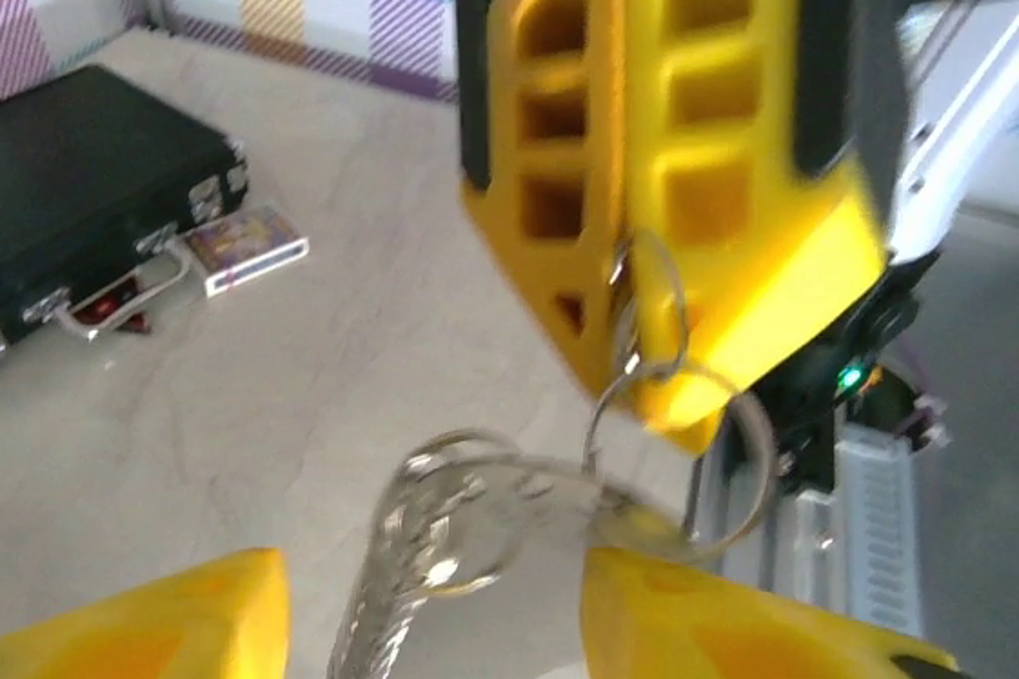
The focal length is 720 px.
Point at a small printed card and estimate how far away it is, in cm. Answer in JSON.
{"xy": [246, 244], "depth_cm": 56.8}
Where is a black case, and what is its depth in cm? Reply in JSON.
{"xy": [4, 215], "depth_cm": 50.3}
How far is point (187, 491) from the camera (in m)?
0.437
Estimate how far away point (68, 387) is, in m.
0.485
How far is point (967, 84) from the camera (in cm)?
34.3
